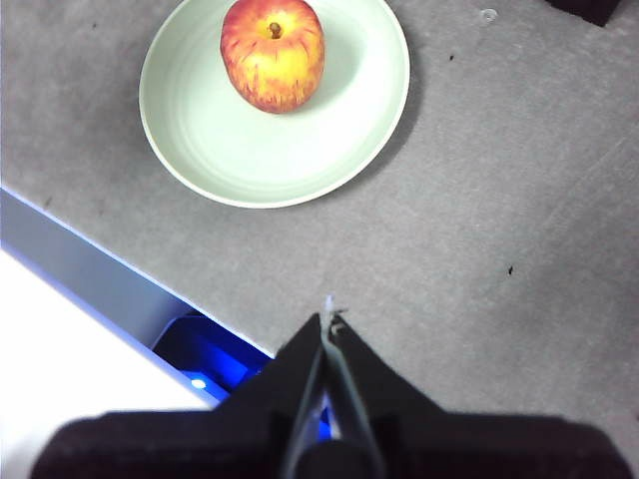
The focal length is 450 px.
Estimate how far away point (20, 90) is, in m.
0.381
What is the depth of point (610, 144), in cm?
31.3
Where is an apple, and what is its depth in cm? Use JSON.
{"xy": [272, 42], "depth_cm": 28.1}
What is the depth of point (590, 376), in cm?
28.2
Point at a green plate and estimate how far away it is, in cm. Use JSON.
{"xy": [247, 157], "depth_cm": 33.9}
